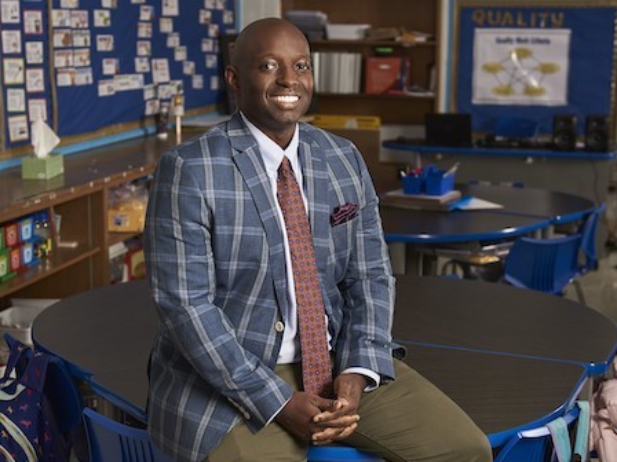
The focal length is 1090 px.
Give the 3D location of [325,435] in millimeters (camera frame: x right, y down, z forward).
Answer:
(32, 377, 2021)

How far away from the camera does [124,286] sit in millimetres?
3164

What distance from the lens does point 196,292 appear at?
6.63 feet

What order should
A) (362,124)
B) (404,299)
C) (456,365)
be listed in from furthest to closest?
(362,124), (404,299), (456,365)

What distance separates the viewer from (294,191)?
215cm

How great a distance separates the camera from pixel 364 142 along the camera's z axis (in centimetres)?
720

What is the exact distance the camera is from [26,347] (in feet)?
8.29

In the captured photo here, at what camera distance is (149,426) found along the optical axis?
6.75ft

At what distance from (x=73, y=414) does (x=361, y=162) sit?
2.86 ft

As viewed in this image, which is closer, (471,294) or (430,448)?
(430,448)

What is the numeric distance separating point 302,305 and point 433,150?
5.36 m

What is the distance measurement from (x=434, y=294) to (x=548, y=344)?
542 mm

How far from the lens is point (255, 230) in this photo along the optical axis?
2078 millimetres

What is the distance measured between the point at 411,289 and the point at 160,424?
1280mm

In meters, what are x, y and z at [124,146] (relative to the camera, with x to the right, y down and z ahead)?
(-0.99, -0.46, 5.88)

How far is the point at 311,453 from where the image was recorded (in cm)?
208

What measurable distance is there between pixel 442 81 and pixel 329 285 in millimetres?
5963

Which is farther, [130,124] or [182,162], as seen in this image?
[130,124]

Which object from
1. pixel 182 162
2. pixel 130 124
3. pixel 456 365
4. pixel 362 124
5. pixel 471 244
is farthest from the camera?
pixel 362 124

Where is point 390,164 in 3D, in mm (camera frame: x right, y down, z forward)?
(531, -434, 7130)

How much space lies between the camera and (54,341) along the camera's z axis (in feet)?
8.56

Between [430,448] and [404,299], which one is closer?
[430,448]

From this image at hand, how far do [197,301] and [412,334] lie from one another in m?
0.83
